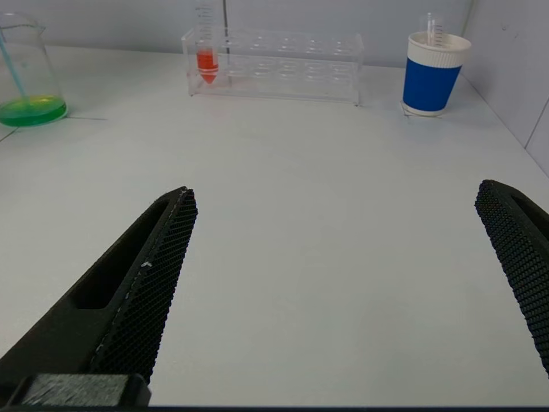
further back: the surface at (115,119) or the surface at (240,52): the surface at (240,52)
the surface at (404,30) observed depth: 62 cm
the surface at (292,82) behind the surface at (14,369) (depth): 48 cm
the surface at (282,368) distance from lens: 22 cm
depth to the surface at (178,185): 36 cm
